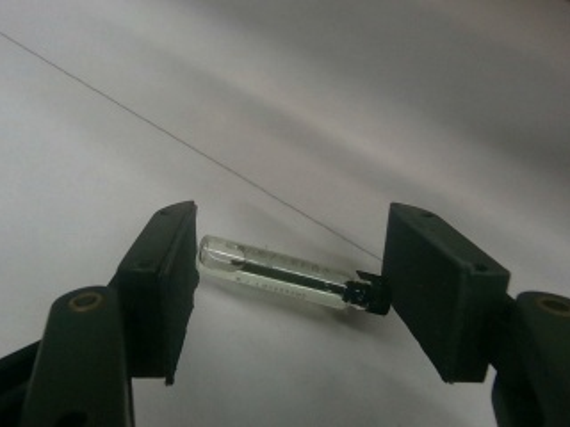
Query: Depth estimate for the spot at pixel (446, 136), please. Measure in centimetres. No need to be exact. Answer in JSON.
Result: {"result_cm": 14}
Query: What is the distance between the camera and the spot at pixel (22, 209)? Measure in centimetres. No need to be exact. Answer in JSON.
Result: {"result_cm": 12}
Query: Camera-to-spot at pixel (540, 153) range? Measure in centimetres. No need to be exact. Answer in JSON.
Result: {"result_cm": 14}
Query: For this image, is the camera closer to the spot at pixel (319, 369) or not, when compared with the spot at pixel (13, 79)? Answer in JSON.
Result: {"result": true}
Query: Where along the depth axis is the spot at pixel (478, 200), counting from the camera? Measure in centimetres. No need to be exact. Answer in JSON.
Result: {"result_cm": 13}
